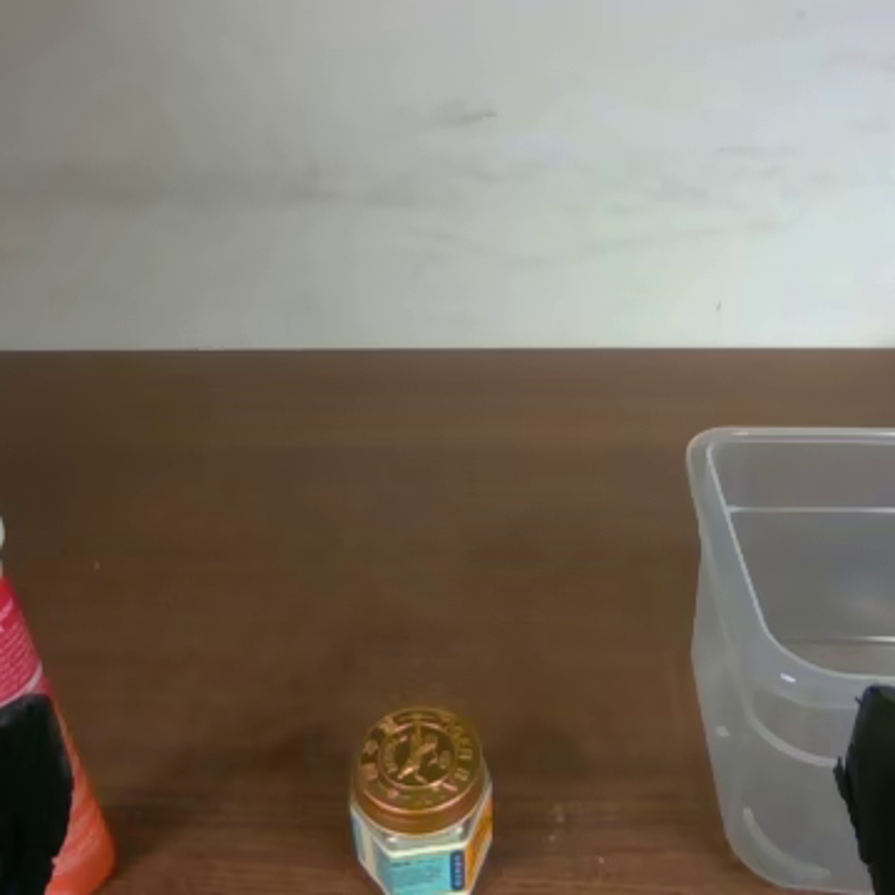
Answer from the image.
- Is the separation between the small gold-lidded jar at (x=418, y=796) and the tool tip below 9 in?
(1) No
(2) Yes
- 2
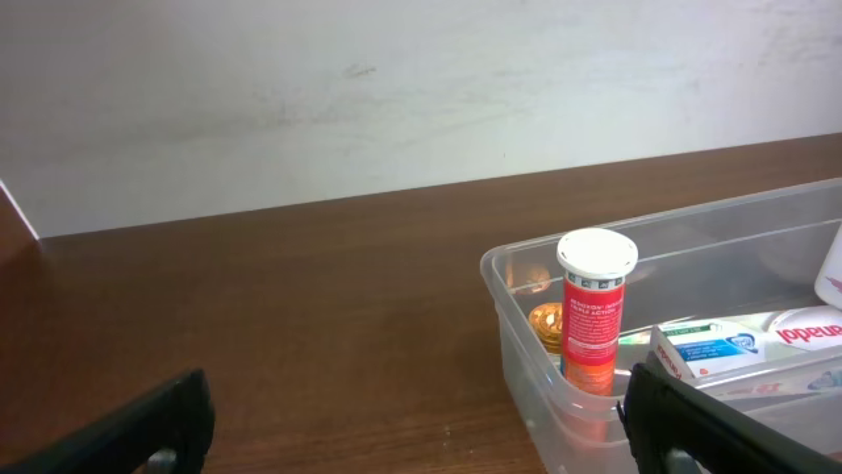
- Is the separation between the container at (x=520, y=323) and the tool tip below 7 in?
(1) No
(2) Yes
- 2
